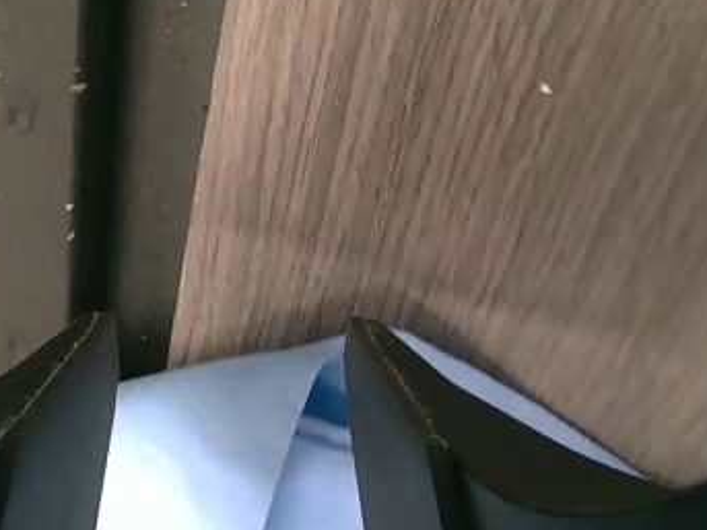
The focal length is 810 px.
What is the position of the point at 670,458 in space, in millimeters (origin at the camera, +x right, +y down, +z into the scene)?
(62, 38, 171)

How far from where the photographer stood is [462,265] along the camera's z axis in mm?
159

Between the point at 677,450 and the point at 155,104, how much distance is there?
124 millimetres

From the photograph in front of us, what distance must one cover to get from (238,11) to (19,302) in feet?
0.32

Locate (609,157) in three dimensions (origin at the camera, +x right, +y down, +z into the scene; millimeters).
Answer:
(42, -18, 141)

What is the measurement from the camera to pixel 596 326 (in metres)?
0.16

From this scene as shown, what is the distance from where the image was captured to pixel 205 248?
0.17 m

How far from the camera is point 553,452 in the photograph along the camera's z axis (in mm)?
88

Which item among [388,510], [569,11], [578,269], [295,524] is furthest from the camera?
[295,524]

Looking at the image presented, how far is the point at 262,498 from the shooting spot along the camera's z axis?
0.17 metres

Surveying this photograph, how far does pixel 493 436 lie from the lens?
9.2 centimetres

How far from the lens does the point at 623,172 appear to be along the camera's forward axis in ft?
0.47

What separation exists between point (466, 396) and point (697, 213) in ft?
0.21

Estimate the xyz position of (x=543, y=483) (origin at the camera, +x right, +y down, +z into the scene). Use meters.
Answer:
(0.017, 0.019, 0.076)

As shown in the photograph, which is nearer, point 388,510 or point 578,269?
point 388,510

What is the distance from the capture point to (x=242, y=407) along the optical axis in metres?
0.17

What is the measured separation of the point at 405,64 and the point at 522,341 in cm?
6.0

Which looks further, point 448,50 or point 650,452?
point 650,452

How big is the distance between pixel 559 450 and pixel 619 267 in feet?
0.23

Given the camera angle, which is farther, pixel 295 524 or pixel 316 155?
pixel 295 524

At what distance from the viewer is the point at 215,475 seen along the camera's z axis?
0.17m

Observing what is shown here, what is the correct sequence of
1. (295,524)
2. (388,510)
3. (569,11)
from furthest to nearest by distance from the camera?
(295,524) → (569,11) → (388,510)

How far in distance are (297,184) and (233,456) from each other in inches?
2.27
